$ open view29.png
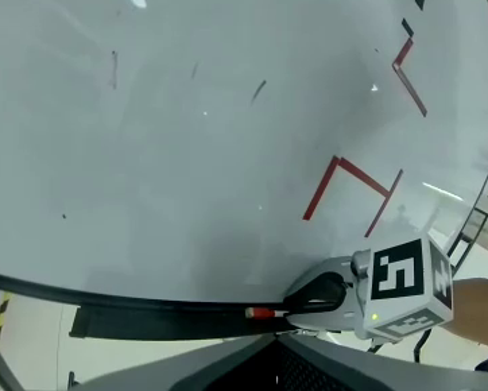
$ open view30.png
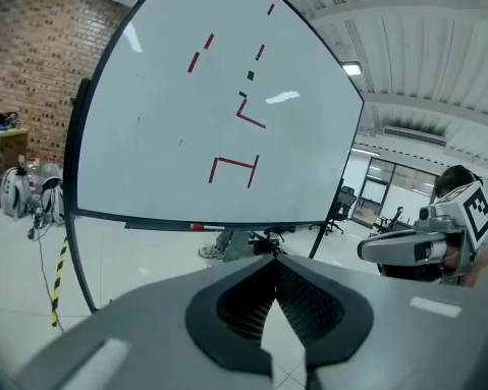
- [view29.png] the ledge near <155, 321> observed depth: 7.2 inches.
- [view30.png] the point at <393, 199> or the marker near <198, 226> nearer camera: The marker near <198, 226>.
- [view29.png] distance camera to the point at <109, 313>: 6.7 inches.
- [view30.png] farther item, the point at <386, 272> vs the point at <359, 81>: The point at <359, 81>.
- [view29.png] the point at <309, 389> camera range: 2.1 inches.
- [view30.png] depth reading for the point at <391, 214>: 139.8 inches.
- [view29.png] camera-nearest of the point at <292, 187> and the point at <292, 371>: The point at <292, 371>.
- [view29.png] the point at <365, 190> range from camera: 10.0 inches.
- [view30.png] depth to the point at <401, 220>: 129.6 inches.
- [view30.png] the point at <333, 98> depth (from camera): 23.5 inches.
